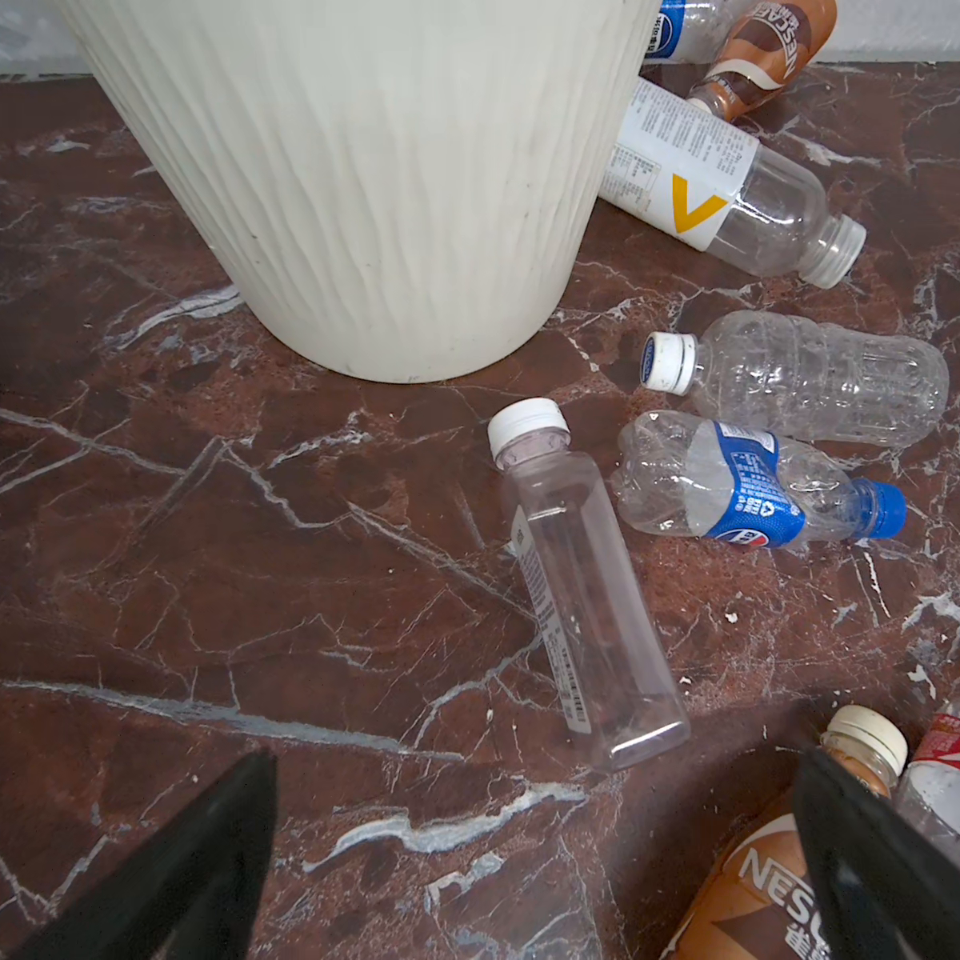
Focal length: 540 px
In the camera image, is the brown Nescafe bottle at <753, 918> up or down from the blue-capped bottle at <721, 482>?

down

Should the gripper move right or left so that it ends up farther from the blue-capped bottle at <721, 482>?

left

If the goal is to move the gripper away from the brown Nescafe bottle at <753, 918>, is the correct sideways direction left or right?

left

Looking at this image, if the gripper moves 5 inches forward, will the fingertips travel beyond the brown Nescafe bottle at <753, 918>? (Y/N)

Y

